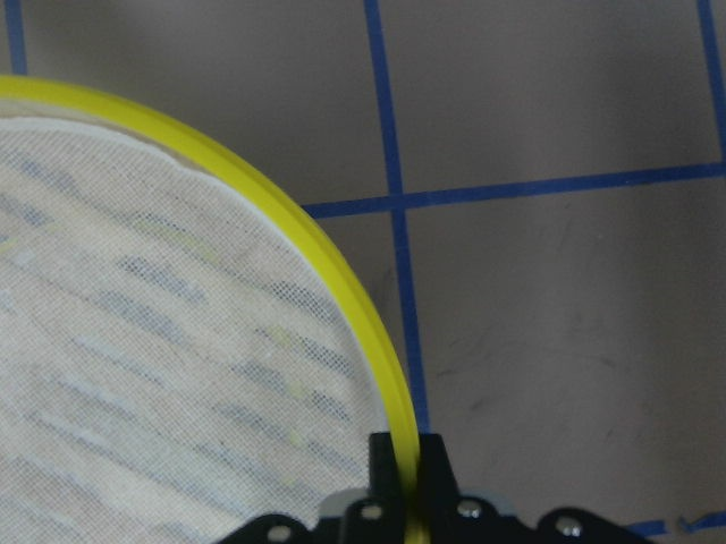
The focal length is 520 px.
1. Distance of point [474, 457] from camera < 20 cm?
No
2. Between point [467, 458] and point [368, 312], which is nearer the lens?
Point [368, 312]
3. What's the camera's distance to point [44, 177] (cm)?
16.5 cm
